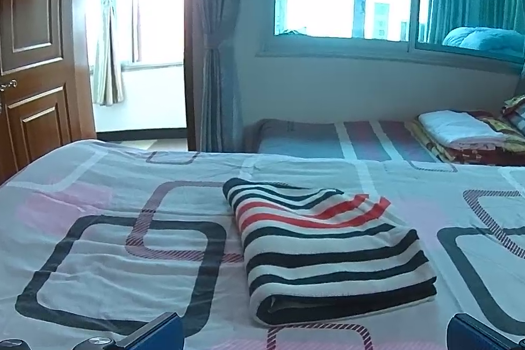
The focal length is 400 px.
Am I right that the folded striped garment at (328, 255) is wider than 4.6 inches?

Yes.

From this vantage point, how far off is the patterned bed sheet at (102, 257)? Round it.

~20 inches.

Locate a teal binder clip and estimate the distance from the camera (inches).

I don't see any teal binder clip in this image.

